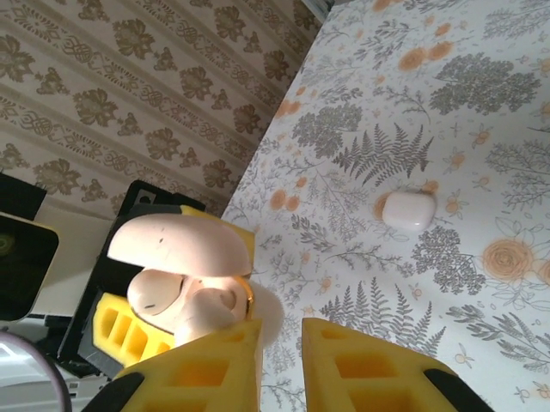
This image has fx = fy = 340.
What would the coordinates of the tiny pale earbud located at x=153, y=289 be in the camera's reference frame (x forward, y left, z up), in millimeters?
(106, 40, -27)
